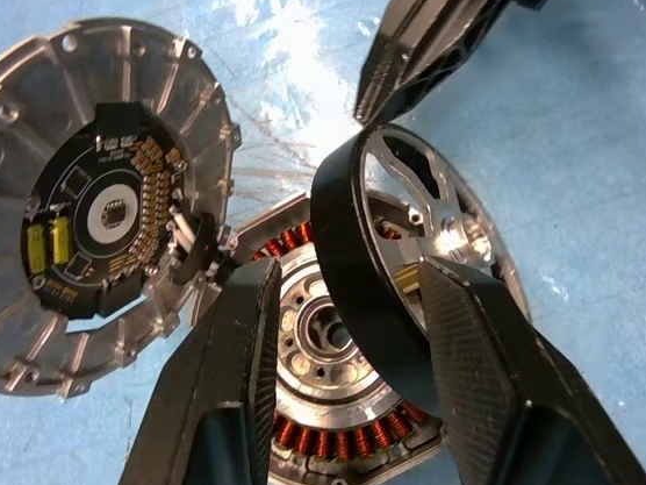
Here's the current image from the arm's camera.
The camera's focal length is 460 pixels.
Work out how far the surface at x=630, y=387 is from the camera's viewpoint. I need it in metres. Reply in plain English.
Somewhere near 0.140 metres.
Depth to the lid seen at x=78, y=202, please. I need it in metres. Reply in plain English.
0.101 metres.
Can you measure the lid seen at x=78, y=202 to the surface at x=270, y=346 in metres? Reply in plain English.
0.057 metres
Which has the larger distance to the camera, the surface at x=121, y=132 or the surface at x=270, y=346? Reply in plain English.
It's the surface at x=121, y=132.
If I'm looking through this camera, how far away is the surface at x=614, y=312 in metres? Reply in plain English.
It's roughly 0.148 metres from the lens.
